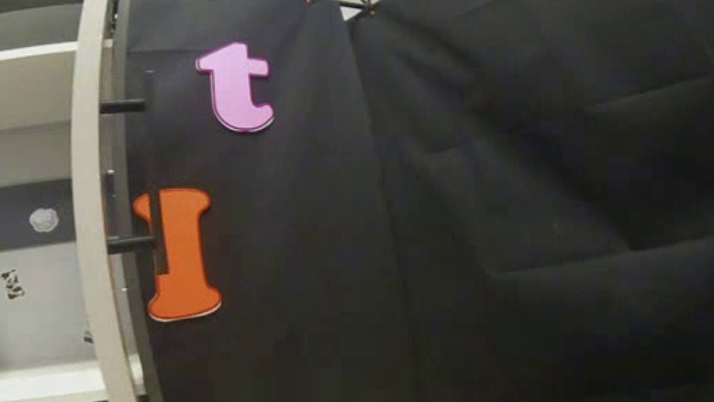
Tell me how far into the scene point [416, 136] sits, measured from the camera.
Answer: 125.4 cm
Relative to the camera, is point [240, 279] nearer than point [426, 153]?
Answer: yep
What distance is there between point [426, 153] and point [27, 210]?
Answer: 99.4 cm
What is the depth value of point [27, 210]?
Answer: 66.5 cm
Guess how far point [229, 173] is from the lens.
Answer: 107.6 cm
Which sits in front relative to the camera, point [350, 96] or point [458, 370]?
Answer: point [458, 370]
